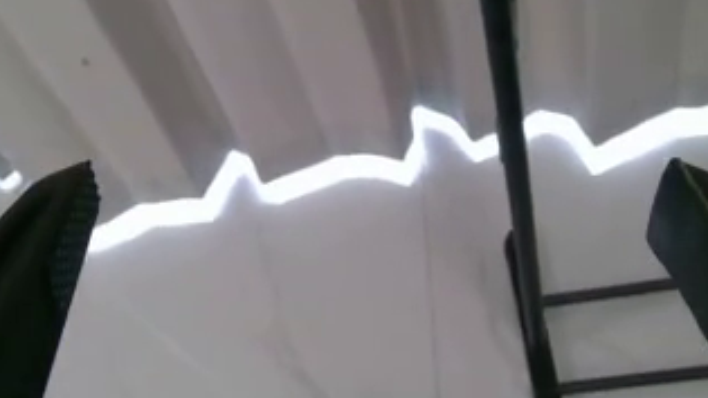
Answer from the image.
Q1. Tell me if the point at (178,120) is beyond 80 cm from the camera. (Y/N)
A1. Y

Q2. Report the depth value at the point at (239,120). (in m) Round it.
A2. Around 1.22 m.

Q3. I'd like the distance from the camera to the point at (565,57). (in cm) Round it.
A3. About 118 cm from the camera.

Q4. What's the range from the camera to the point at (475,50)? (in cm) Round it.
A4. 116 cm, roughly.

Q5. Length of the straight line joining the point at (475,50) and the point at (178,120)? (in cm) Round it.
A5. It's about 50 cm.

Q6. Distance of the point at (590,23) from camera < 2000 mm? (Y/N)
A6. Y

